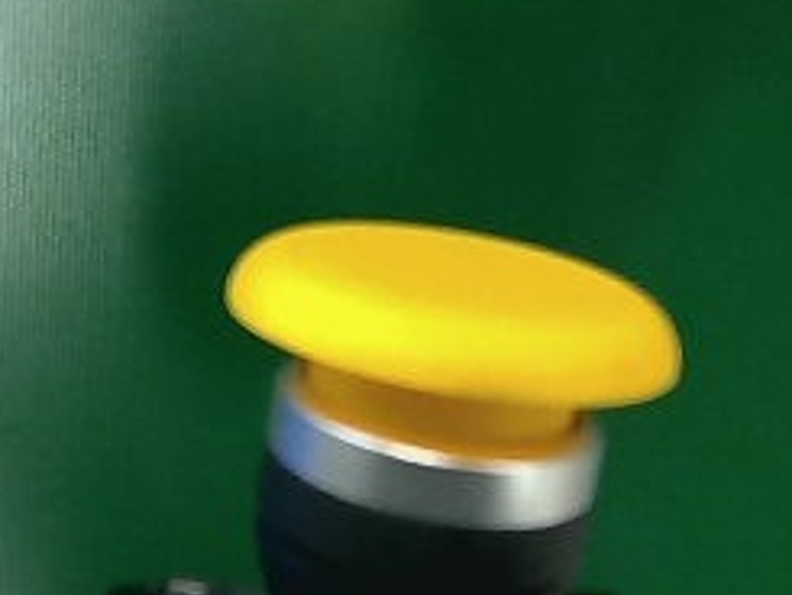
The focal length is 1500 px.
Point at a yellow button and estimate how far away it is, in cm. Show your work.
Location: (450, 341)
Endpoints: (228, 299), (673, 380)
Span in the image = √((673 - 228)² + (380 - 299)²) = 452 px
Actual span ≈ 4.4 cm
Depth = focal length · actual span / span in the image = 1500 · 4.4 / 452 = 14.6 cm
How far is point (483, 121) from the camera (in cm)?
22.6
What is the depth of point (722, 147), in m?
0.228
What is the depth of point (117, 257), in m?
0.228
